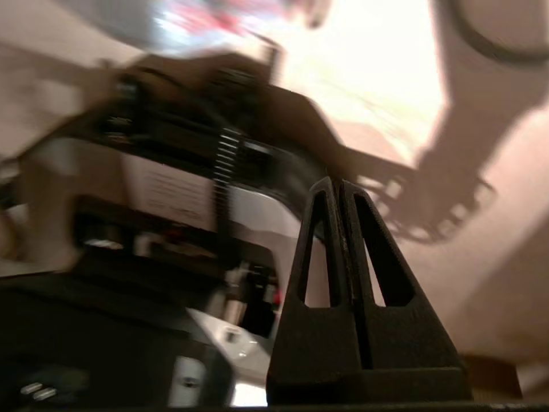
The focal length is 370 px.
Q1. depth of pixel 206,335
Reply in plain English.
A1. The camera is 33.3 centimeters from pixel 206,335.

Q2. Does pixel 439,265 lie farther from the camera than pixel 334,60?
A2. Yes

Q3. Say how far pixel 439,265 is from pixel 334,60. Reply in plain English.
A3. Somewhere around 51.0 centimeters.

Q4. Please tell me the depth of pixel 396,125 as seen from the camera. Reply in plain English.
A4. Its depth is about 58.2 centimeters.

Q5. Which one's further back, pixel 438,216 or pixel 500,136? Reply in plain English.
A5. That would be pixel 438,216.

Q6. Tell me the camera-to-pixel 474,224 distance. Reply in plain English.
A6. 68.4 centimeters.

